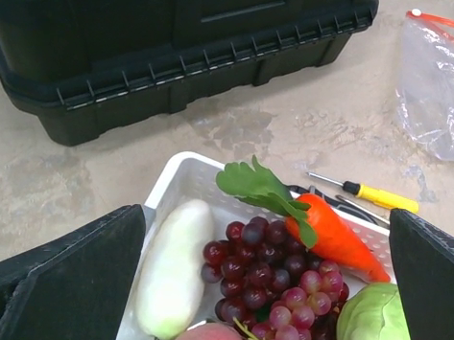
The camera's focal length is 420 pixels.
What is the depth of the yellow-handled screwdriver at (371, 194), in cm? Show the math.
True size: about 14.4 cm
Opposite edges: (307, 173), (417, 210)
Size in pixels = sqrt((417 - 307)^2 + (210 - 173)^2) = 116 px
Distance = focal length * true size / size in pixels = 420 * 14.4 / 116 = 52.1 cm
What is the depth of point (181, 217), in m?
0.39
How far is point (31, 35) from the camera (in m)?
0.30
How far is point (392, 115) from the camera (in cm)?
59.2
